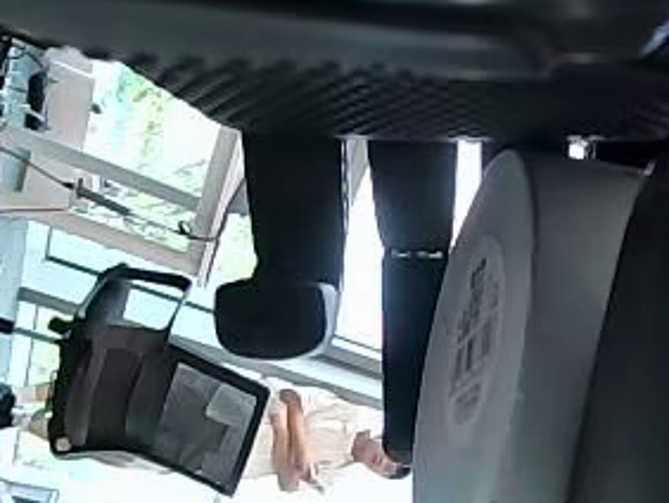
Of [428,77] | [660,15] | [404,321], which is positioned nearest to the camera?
[660,15]

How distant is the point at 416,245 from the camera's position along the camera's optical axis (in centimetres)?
15.0

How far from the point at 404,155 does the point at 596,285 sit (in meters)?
0.077

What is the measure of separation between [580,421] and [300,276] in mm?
87

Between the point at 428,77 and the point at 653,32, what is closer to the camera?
the point at 653,32

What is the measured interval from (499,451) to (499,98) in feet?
0.130

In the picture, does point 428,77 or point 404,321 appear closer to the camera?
point 428,77

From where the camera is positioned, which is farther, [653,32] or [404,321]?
[404,321]

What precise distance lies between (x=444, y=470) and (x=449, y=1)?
0.063 m

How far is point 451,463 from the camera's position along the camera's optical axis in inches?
3.44

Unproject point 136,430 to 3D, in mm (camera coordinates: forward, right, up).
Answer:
(2161, -562, -524)

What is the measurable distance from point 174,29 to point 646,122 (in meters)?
0.054

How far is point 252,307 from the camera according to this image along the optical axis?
0.483 feet

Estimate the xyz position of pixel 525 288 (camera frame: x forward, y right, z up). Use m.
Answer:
(0.073, 0.020, -0.004)

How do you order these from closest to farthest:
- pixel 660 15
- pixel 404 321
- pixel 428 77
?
pixel 660 15 → pixel 428 77 → pixel 404 321

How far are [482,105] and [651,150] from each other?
29mm

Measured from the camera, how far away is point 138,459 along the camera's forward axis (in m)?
2.215

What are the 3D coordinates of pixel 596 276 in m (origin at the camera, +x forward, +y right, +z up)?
(0.071, 0.027, -0.002)

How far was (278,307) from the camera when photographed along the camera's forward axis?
0.146m

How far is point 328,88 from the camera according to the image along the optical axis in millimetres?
82

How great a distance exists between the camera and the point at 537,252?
0.237 feet

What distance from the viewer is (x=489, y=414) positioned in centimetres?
7.5

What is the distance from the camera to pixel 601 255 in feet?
0.236
